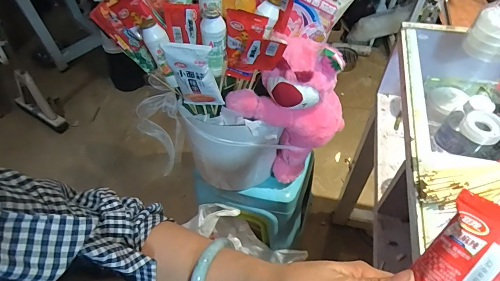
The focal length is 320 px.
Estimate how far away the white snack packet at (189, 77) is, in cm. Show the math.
Endpoints: (184, 43), (199, 105)
True span ≈ 10.2 cm
Apparent span = √((199 − 184)² + (105 − 43)²) = 64 px
Depth = focal length × true span / apparent span = 320 × 10.2 / 64 = 51.0 cm
